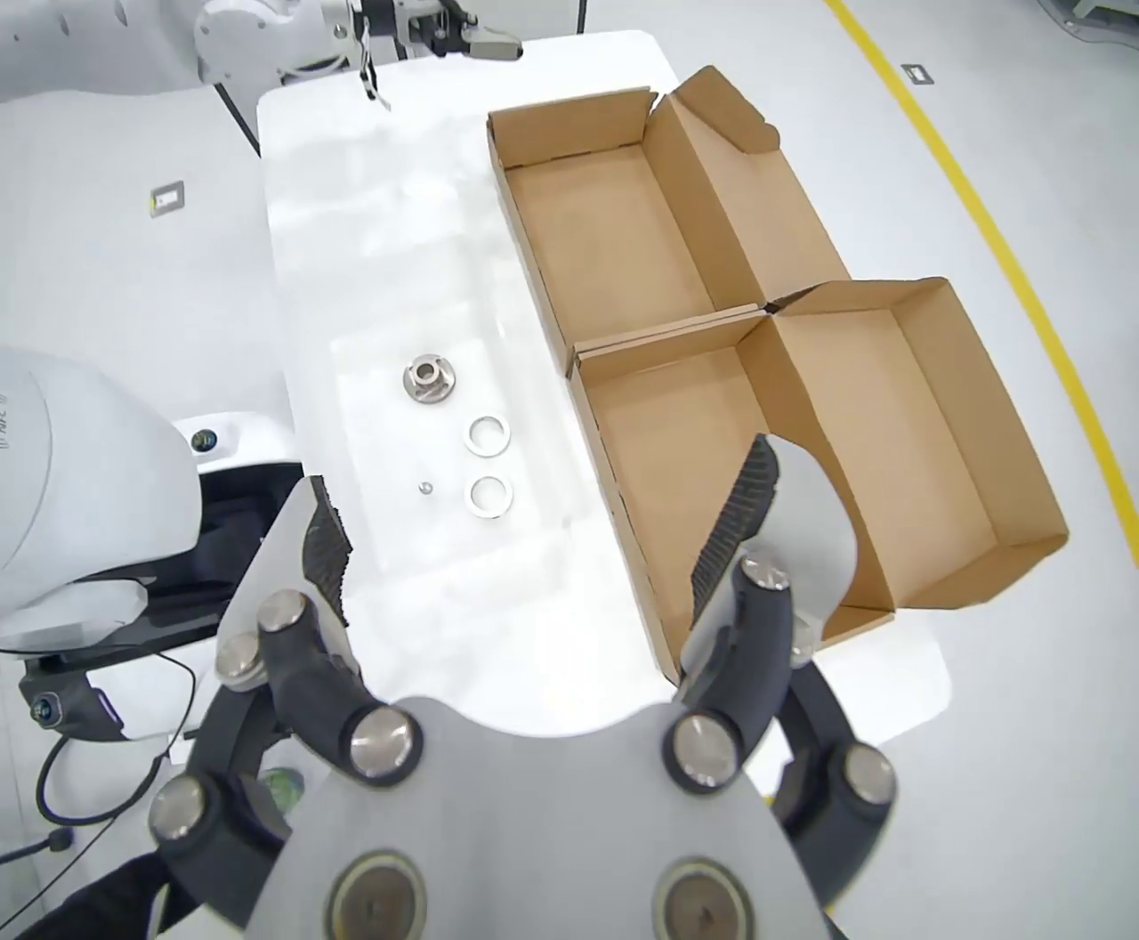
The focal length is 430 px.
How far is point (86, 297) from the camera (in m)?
1.144
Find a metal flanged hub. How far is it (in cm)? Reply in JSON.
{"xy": [427, 378], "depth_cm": 45.8}
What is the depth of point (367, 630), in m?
0.414
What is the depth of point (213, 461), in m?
0.792
